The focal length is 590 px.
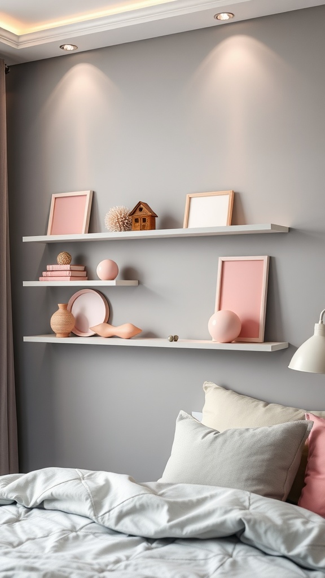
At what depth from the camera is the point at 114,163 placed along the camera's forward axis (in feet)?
10.0

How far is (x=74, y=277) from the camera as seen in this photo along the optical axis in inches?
119

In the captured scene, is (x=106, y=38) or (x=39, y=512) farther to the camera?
(x=106, y=38)

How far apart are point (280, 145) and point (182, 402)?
4.24ft

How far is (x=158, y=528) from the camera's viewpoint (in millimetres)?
1714

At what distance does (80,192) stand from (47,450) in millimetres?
1438

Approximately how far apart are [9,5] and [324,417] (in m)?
2.40

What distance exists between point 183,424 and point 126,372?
0.70 metres

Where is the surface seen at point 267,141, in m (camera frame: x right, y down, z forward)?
(0.48, -0.67, 2.67)

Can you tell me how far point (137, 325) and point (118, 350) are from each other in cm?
18

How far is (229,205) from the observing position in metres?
2.70

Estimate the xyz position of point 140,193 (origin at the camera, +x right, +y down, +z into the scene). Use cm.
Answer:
(-11, -48, 298)

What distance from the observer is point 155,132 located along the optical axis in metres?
2.94

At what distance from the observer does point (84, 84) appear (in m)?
3.15

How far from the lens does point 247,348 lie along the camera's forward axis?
2533mm

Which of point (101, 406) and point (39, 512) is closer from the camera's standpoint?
point (39, 512)

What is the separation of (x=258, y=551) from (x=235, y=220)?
1.51 meters

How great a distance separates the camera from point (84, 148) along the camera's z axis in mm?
3154

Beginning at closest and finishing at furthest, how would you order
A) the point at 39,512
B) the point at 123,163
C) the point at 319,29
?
the point at 39,512 → the point at 319,29 → the point at 123,163

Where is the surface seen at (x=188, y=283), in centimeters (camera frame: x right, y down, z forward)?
(13, -3, 285)

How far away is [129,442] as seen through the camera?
9.92 ft

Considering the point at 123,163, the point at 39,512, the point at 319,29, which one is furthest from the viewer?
the point at 123,163
